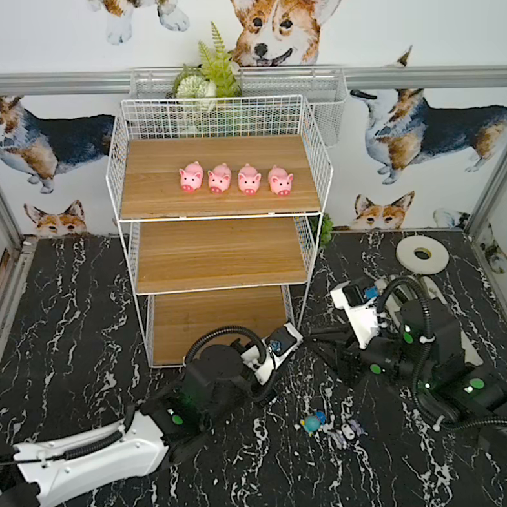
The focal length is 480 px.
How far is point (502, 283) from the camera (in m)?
1.183
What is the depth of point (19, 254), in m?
1.248
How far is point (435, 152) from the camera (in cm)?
110.4
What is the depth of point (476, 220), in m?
1.234
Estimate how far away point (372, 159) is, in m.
1.118
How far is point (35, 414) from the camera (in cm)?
93.4
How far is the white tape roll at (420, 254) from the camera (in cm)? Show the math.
Opposite edges: (394, 254), (447, 254)
Actual span ≈ 12.5 cm
Span in the image = 447 - 394 = 53 px
Distance = focal length · actual span / span in the image = 480 · 12.5 / 53 = 113.2 cm
